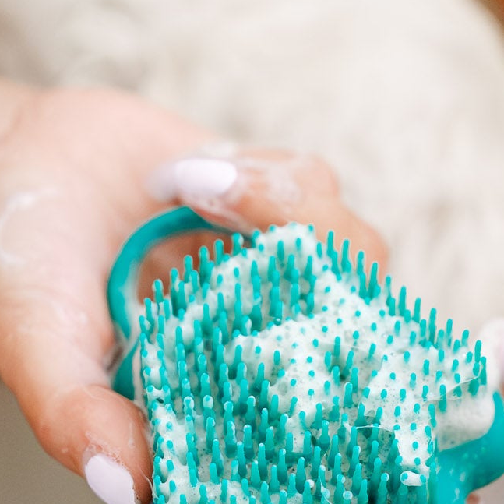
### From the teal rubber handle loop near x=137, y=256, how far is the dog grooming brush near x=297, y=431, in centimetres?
8.2

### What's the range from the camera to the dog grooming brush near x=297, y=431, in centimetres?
36.1

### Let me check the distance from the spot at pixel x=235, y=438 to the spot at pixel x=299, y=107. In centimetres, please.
16.5

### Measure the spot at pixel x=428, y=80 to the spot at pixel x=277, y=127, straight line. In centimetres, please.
5.0

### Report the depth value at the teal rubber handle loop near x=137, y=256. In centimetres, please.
42.0

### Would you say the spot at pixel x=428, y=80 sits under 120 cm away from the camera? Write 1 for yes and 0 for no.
1

